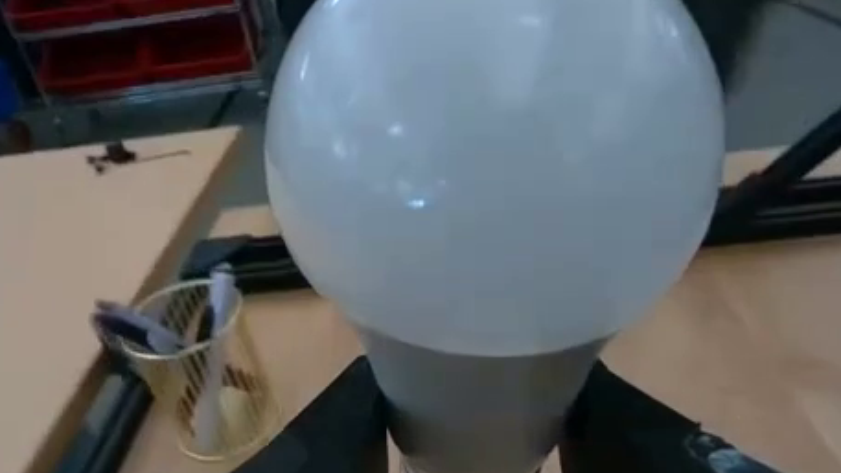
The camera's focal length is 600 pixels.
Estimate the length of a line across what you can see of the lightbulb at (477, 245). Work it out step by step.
Real size ≈ 4.7 cm
Endpoints: (289, 245), (696, 245)
Size in pixels = 696 - 289 = 407 px
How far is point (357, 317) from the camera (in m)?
0.070
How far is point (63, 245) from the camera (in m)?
0.701
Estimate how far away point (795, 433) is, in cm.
38.1
